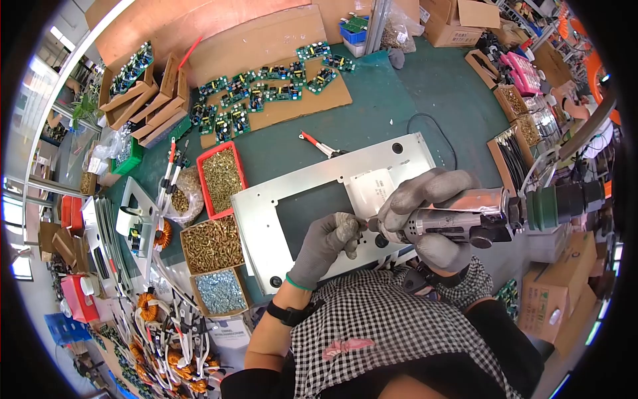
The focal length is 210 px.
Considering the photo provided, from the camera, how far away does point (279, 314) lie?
11.39 inches

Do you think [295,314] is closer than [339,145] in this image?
Yes

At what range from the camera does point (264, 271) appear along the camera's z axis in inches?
15.60

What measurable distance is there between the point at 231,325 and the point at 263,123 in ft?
2.158

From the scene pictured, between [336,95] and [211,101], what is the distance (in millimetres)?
452

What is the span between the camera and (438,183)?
12.2cm

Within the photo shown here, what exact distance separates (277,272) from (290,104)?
1.625ft

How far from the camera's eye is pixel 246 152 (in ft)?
1.972

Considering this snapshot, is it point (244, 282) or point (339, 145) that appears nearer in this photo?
point (244, 282)

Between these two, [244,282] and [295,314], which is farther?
[244,282]

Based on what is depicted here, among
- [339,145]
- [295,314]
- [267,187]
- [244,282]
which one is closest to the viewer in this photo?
[295,314]

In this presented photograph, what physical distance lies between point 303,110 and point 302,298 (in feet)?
1.713

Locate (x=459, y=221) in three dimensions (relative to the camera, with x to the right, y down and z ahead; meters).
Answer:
(0.101, 0.021, 0.116)

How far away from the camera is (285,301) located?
29.1cm

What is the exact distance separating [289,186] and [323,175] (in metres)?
0.074

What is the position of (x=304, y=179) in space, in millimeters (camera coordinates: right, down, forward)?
(-24, -25, 424)

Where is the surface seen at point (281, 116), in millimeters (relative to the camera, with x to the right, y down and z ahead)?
(-107, -235, 609)

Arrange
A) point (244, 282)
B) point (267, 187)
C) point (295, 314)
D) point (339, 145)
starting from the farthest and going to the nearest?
1. point (339, 145)
2. point (244, 282)
3. point (267, 187)
4. point (295, 314)

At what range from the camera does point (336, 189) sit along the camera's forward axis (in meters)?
0.552

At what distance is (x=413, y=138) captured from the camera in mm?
428

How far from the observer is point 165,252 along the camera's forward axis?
1.806ft

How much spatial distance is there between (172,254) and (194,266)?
0.141m

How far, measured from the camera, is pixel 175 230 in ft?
1.838
